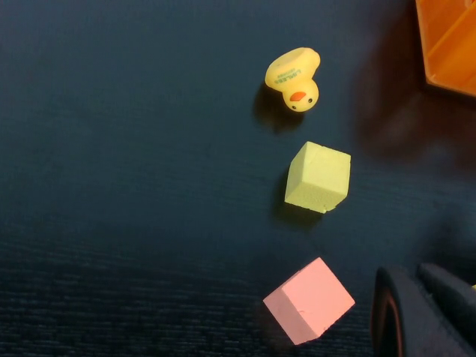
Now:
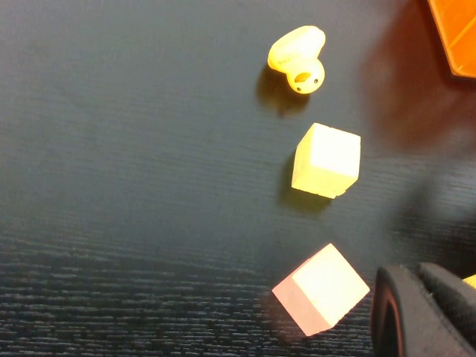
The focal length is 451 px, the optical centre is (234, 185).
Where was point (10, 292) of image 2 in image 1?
[14, 297]
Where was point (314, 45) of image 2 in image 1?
[309, 66]
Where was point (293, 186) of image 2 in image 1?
[286, 201]
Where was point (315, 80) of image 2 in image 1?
[310, 100]
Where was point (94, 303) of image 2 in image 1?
[94, 309]
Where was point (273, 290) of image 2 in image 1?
[264, 300]
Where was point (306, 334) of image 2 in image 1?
[295, 343]
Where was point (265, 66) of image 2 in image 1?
[262, 84]
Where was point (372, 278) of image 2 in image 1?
[359, 291]
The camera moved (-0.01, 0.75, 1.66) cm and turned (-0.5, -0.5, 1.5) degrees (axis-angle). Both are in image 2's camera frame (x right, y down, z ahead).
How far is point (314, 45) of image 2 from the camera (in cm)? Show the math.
Match in image 1: (309, 66)
Lens distortion: small
Corrected for the turn = (309, 66) rotated by (0.5, 0.5, -1.5) degrees = (310, 60)
Disparity in y = 60 - 45 = 15 px
Pixels from centre = 60 - 185 = -125 px
Depth = (focal length × move down - pixels from centre × move ahead) / disparity = (451 × 0.75 - (-125) × 1.66) / 15 = (338.25 - (-207.5)) / 15 = 545.75 / 15 = 36.4 cm
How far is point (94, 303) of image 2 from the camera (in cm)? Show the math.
Match in image 1: (94, 309)
Lens distortion: small
Corrected for the turn = (94, 309) rotated by (0.5, 0.5, -1.5) degrees = (102, 308)
Disparity in x = 102 - 94 = 8 px, too small to triangulate
Estimated depth ≈ 27.3 cm
